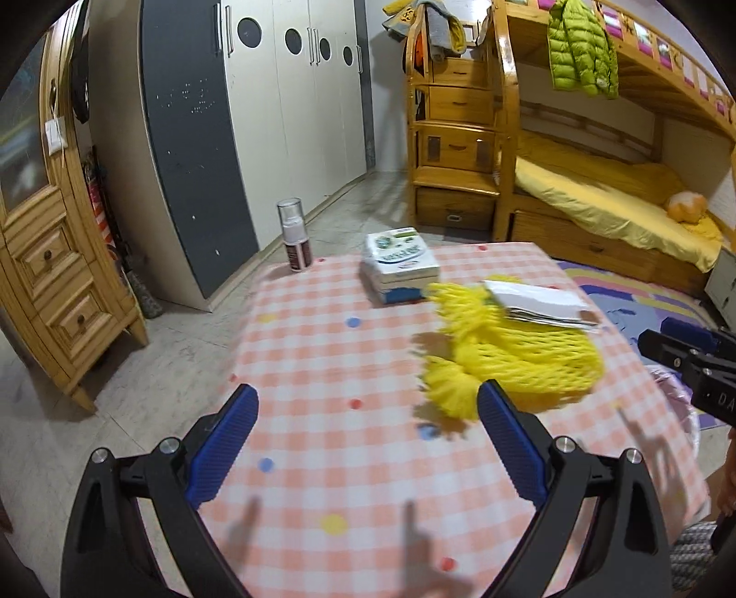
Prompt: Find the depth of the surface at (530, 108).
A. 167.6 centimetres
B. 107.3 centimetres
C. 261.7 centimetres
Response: A.

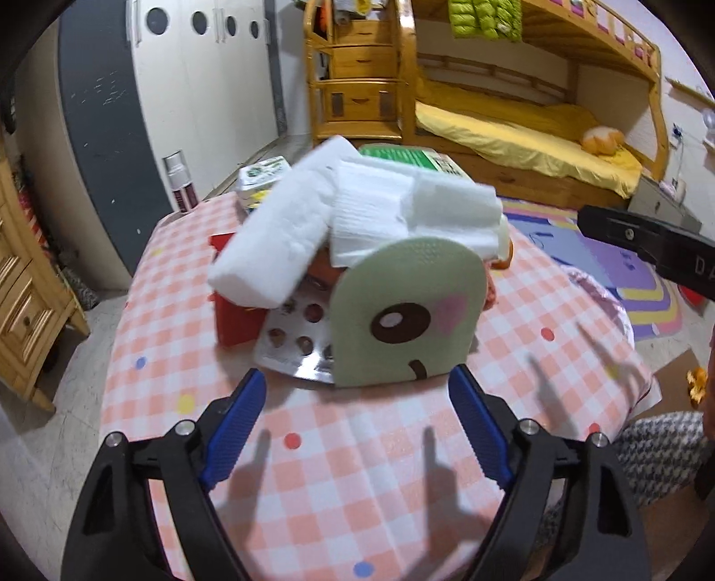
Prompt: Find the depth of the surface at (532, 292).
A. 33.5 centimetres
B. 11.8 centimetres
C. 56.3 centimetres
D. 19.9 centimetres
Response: D.

